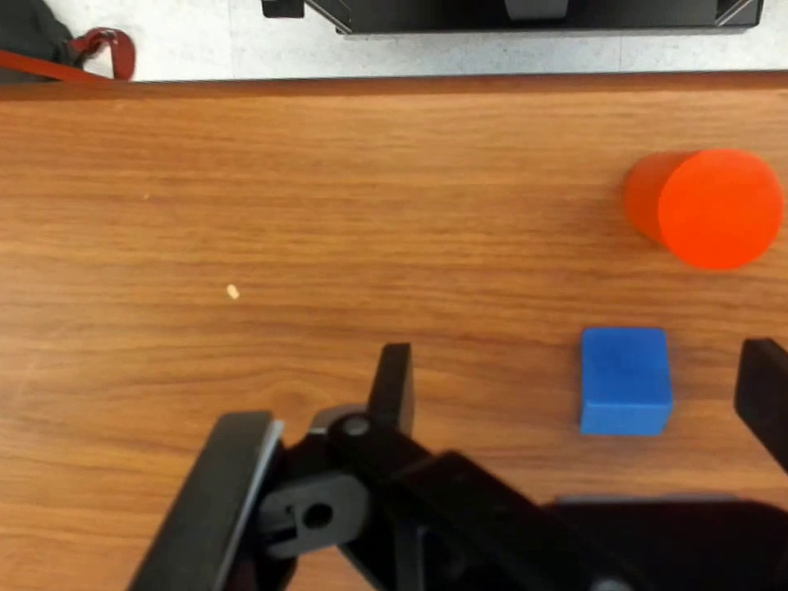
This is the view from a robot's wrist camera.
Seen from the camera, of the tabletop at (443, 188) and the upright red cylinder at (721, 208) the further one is the tabletop.
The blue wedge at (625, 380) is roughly 3.0 centimetres across.
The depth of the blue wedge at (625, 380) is 20.5 centimetres.
